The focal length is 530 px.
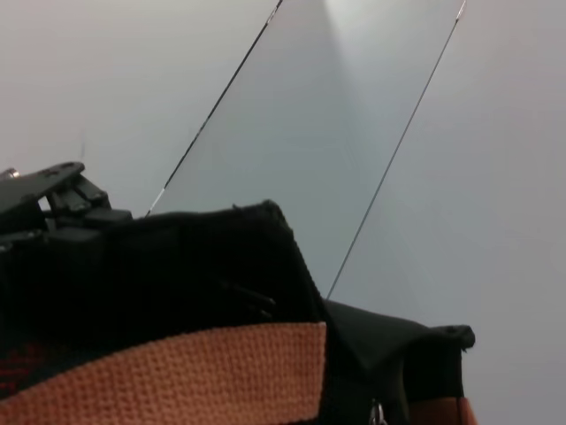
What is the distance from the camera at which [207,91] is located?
95.9 centimetres

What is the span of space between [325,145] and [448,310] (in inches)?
12.39

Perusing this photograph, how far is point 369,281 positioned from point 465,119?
249 millimetres

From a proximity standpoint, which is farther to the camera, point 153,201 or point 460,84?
point 153,201

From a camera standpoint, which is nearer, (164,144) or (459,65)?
(459,65)

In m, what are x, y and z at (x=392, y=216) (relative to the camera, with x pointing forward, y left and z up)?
(0.680, -0.131, -0.003)

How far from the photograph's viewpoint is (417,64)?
2.585ft

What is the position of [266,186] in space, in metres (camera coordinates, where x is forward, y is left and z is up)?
(0.810, 0.034, 0.042)

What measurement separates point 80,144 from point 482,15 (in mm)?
620

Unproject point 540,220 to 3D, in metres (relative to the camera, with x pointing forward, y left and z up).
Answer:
(0.595, -0.277, -0.007)

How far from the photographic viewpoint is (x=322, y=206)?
0.740 m

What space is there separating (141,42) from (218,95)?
0.173 metres

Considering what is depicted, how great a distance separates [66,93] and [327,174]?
0.394 meters

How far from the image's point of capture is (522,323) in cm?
55.2

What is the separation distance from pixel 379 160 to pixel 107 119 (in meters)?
0.425

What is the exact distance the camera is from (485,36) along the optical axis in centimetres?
75.5

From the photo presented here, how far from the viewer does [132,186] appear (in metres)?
0.888

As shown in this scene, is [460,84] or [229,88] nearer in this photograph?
[460,84]

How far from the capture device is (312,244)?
71.6 centimetres

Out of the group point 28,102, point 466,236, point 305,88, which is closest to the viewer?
point 466,236

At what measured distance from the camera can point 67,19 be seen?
75.8 cm

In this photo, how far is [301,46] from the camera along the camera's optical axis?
36.81 inches

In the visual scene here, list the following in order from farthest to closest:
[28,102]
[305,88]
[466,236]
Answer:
1. [305,88]
2. [28,102]
3. [466,236]
